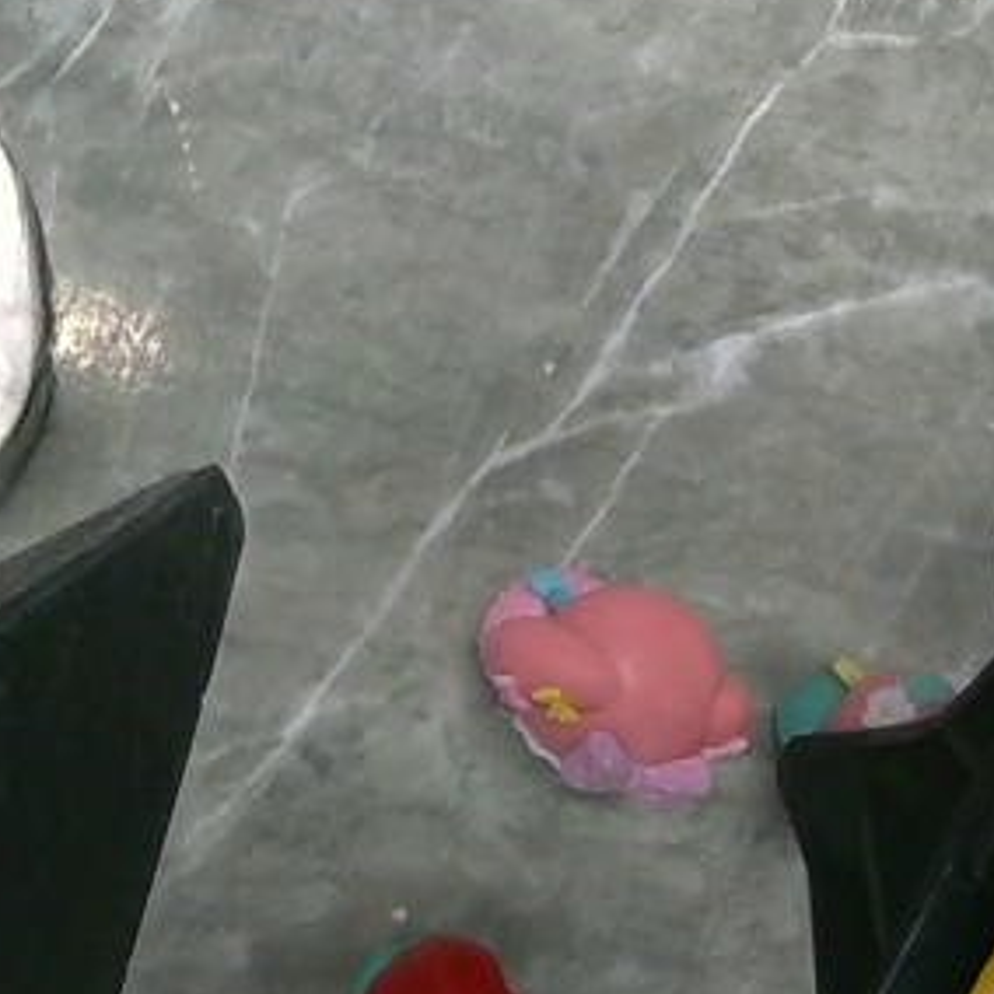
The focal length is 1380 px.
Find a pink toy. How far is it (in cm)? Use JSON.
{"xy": [614, 687], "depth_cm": 26.6}
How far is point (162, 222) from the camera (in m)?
0.29
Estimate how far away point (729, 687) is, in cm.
28.4
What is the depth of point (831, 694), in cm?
32.3
